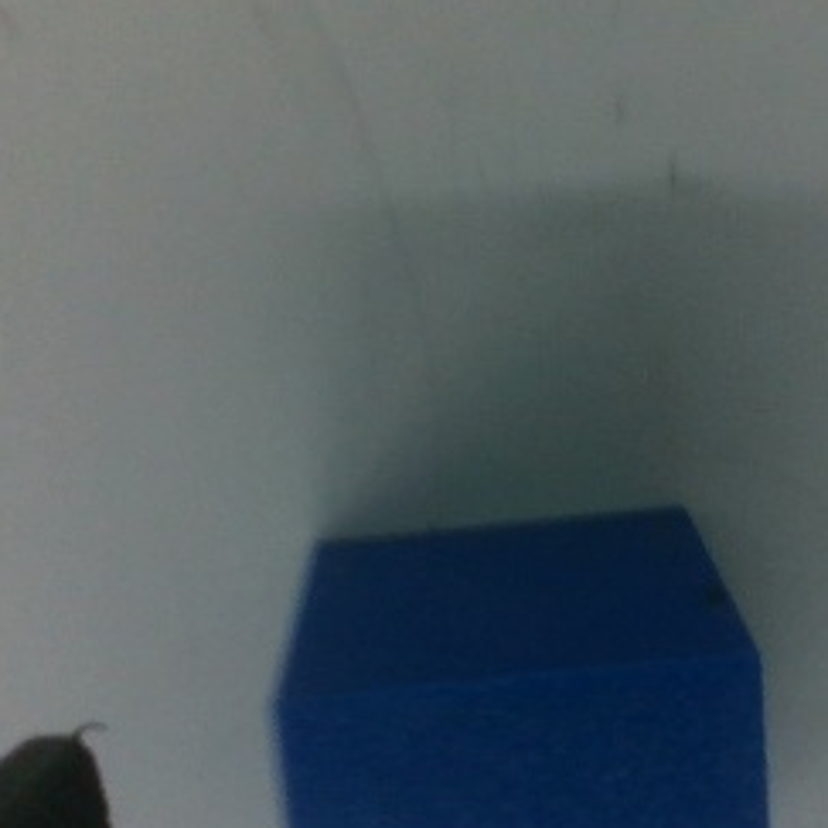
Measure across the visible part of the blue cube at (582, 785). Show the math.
Real size ~ 4.6 cm
Edges: (288, 799), (764, 777)
Apparent size = sqrt((764 - 288)**2 + (799 - 777)**2) = 477 px
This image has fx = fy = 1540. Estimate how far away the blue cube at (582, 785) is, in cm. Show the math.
Depth = focal length * real size / apparent size = 1540 * 4.6 / 477 = 14.9 cm
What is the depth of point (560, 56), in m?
0.181
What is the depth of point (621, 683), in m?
0.147
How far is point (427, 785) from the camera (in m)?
0.148
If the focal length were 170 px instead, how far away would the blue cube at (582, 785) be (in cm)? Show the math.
Depth = focal length * real size / apparent size = 170 * 4.6 / 477 = 1.6 cm
